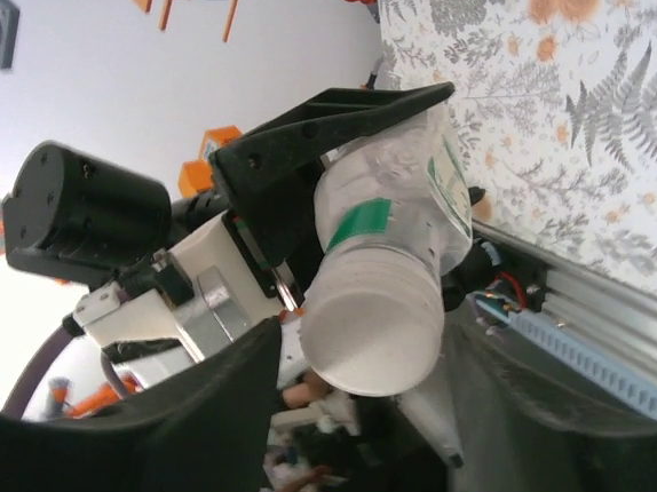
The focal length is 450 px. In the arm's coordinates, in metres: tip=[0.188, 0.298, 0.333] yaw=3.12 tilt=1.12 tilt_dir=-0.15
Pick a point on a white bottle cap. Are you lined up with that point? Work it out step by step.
White bottle cap: at (372, 328)
Where the gripper would land if it went straight down: right of the image
Error right in the image ≈ 0.019 m, after correcting for the viewing angle (in raw pixels, the point is left of the landing spot)
Error up in the image ≈ 0.023 m
Image right, in the arm's axes = (cos(yaw), sin(yaw)) = (cos(3.12), sin(3.12)) = (-1.000, 0.022)
Image up, in the arm's axes = (-sin(yaw), cos(yaw)) = (-0.022, -1.000)
Move = error right * image right + error up * image up = 0.019 * (-1.000, 0.022) + 0.023 * (-0.022, -1.000) = (-0.020, -0.023) m
Target = tip + move = (0.188, 0.298) + (-0.020, -0.023) = (0.168, 0.275) m
Length of the move = sqrt((-0.020)^2 + (-0.023)^2) = 0.030 m
Lined up (within 0.02 m)? 0.030 >= 0.02, so no
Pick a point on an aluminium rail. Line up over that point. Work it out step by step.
Aluminium rail: at (618, 328)
Where the gripper would land if it went straight down: right of the image
Error right in the image ≈ -0.065 m
Error up in the image ≈ -0.239 m
Image right, in the arm's axes = (cos(yaw), sin(yaw)) = (cos(3.12), sin(3.12)) = (-1.000, 0.022)
Image up, in the arm's axes = (-sin(yaw), cos(yaw)) = (-0.022, -1.000)
Move = error right * image right + error up * image up = -0.065 * (-1.000, 0.022) + (-0.239) * (-0.022, -1.000) = (0.070, 0.238) m
Target = tip + move = (0.188, 0.298) + (0.070, 0.238) = (0.258, 0.536) m
Length of the move = sqrt(0.070^2 + 0.238^2) = 0.248 m
Lined up to begin with (within 0.02 m)? 0.248 >= 0.02, so no
